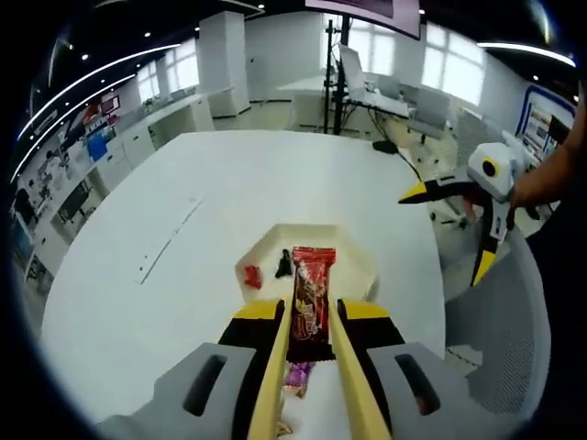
Depth-wise, how much farther is the spot at x=404, y=87 than the spot at x=264, y=190 in centimetres?
Answer:
about 256 cm
nearer the camera? the spot at x=292, y=366 or the spot at x=149, y=210
Answer:
the spot at x=292, y=366
Answer this for the image: the spot at x=442, y=346 closer to the camera than the spot at x=312, y=216?
Answer:
yep
